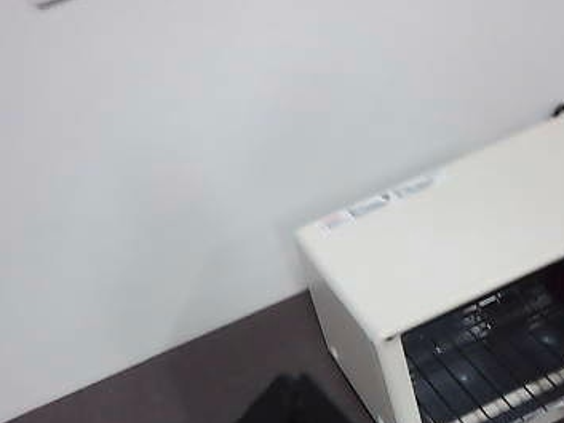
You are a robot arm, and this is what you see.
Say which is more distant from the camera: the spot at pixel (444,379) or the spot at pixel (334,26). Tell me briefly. The more distant is the spot at pixel (334,26).
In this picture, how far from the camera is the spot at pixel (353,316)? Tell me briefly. The spot at pixel (353,316) sits about 62.8 centimetres away.
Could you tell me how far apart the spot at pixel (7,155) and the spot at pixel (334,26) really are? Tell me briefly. About 39.9 centimetres, straight-line.
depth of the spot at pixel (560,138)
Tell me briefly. Estimated at 75.8 centimetres.
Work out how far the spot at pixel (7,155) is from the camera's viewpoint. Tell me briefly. The camera is 80.4 centimetres from the spot at pixel (7,155).
